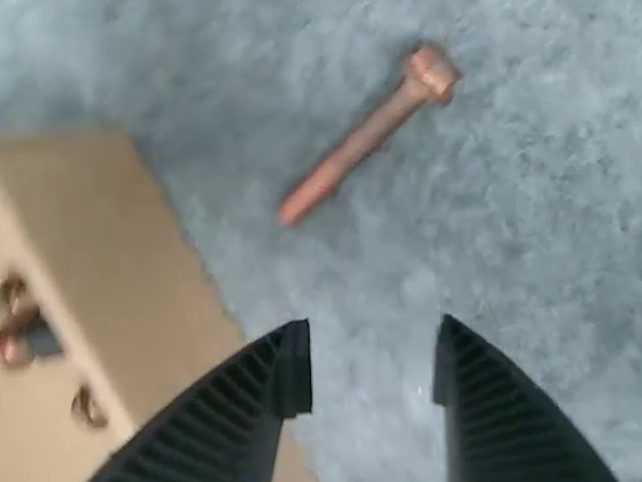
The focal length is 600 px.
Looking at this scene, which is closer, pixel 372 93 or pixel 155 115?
pixel 372 93

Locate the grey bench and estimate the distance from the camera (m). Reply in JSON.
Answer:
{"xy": [612, 186], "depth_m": 0.176}

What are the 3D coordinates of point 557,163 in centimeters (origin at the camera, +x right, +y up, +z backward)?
(7.2, 2.4, -17.9)

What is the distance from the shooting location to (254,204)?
8.57 inches

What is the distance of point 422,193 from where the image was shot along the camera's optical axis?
19.5 cm

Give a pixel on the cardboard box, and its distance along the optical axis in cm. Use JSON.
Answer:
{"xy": [84, 262], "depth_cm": 18.2}

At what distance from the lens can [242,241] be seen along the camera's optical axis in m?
0.224

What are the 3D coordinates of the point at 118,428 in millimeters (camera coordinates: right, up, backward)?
(-58, -54, -176)

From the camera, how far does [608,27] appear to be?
0.165m

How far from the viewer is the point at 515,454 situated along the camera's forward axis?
0.300 feet

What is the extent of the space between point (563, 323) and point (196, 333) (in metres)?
0.125

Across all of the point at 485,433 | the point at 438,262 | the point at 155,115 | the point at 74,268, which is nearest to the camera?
the point at 485,433

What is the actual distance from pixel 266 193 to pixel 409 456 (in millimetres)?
113

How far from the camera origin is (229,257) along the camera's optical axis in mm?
228

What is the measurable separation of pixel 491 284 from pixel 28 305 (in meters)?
0.182

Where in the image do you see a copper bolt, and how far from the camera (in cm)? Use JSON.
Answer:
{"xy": [366, 147], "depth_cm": 18.8}

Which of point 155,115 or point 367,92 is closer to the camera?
point 367,92

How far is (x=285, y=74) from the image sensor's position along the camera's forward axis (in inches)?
7.84

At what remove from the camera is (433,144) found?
0.190 meters

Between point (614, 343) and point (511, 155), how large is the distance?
0.069m
